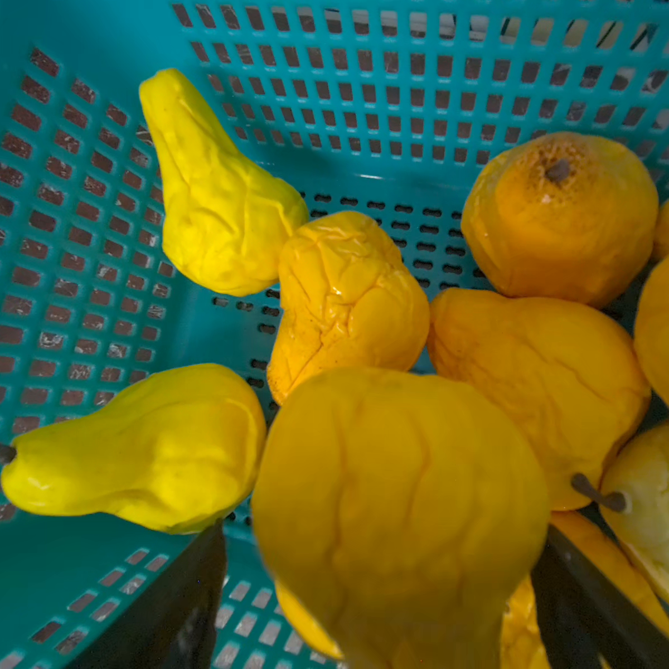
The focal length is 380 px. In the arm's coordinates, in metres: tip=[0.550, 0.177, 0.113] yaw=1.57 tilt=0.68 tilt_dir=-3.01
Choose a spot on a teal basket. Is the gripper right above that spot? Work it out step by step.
Teal basket: at (22, 303)
Going straight down, the gripper lands at: (377, 543)
Offset right in the image ≈ -0.145 m
Offset up in the image ≈ 0.070 m
Image right, in the arm's axes = (cos(yaw), sin(yaw)) = (cos(1.57), sin(1.57)) = (0.001, 1.000)
Image up, in the arm's axes = (-sin(yaw), cos(yaw)) = (-1.000, 0.001)
Move = offset right × image right + offset up × image up = -0.145 × (0.001, 1.000) + 0.070 × (-1.000, 0.001) = (-0.070, -0.145) m
Goal = tip + move = (0.550, 0.177) + (-0.070, -0.145) = (0.480, 0.032) m
Distance to move = √((-0.070)² + (-0.145)²) = 0.161 m
Lined up (within 0.02 m)? 0.161 ≥ 0.02, so no
